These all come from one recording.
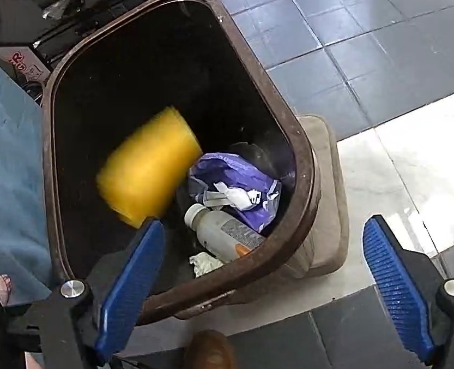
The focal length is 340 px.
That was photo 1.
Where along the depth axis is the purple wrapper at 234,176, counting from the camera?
approx. 45.4 cm
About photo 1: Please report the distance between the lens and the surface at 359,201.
approx. 70.7 cm
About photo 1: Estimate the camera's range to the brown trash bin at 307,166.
approx. 20.1 cm
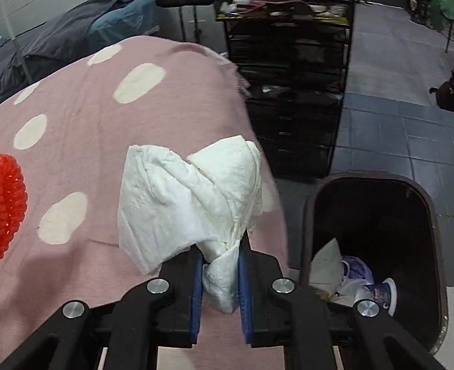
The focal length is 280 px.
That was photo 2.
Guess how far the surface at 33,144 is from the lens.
approx. 31.5 cm
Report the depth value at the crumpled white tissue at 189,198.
approx. 10.2 cm
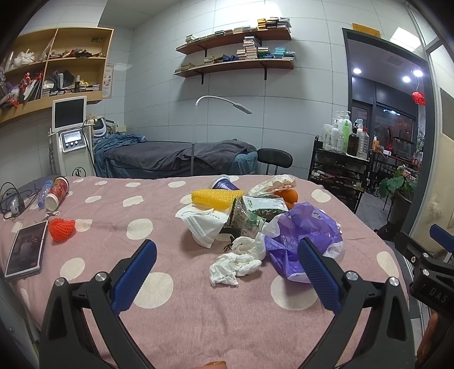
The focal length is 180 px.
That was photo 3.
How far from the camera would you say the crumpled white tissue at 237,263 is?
approx. 24.2 cm
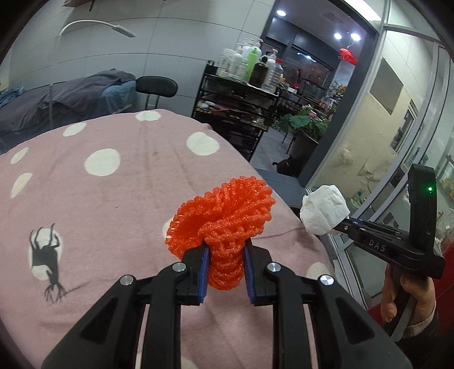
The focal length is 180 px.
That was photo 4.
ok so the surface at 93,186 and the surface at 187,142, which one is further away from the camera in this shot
the surface at 187,142
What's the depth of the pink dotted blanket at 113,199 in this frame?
approx. 20.7 cm
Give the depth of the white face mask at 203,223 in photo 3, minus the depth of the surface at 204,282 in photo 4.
20.4 cm
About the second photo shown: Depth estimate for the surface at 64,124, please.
approx. 32.1 cm
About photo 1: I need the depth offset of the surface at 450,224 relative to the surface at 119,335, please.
approx. 54.2 cm
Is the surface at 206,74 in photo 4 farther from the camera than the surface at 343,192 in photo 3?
no
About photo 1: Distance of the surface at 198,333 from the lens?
approx. 69.8 cm
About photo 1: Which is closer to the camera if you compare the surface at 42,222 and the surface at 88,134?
the surface at 42,222
